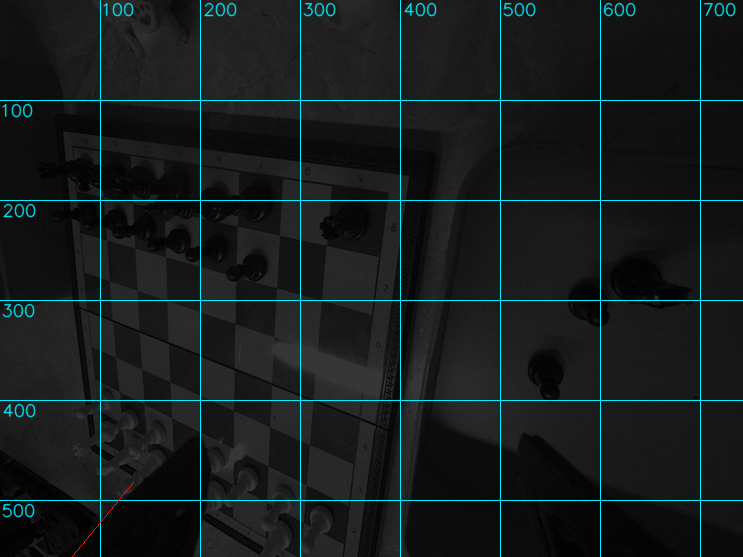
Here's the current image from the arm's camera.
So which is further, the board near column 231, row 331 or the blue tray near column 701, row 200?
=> The board.
